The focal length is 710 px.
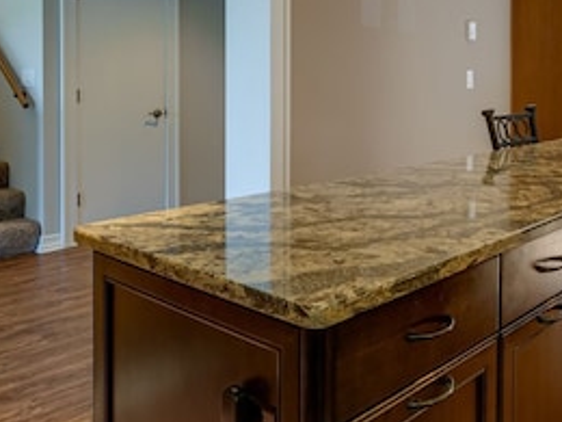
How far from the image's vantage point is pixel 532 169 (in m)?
2.24

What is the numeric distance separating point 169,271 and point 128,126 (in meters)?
4.49

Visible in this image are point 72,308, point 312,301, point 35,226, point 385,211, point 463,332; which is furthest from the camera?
point 35,226

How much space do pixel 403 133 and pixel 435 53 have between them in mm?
594

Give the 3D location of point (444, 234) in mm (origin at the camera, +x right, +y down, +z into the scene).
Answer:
(328, 46, 1402)

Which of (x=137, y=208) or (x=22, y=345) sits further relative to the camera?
(x=137, y=208)

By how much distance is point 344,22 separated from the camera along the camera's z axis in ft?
12.1

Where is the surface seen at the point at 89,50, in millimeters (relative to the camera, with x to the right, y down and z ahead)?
(-1392, -1195, 5358)

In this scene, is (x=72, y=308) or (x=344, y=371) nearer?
(x=344, y=371)

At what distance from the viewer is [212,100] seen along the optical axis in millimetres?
6099

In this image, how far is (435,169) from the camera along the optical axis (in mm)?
2341

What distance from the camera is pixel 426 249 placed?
4.25 feet

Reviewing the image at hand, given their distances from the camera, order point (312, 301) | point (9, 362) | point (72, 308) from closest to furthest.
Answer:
1. point (312, 301)
2. point (9, 362)
3. point (72, 308)

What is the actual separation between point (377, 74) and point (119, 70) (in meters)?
2.40

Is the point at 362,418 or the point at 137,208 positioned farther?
the point at 137,208

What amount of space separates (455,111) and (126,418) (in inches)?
139

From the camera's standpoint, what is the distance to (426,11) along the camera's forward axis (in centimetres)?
422

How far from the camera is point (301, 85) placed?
3.52 meters

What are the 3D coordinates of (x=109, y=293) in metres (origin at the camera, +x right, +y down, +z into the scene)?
(-0.34, 0.16, 1.53)

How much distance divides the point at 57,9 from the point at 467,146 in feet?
10.0

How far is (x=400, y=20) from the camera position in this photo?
4.04 metres

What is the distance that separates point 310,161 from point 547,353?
2.18m

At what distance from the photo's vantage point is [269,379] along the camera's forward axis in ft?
3.77
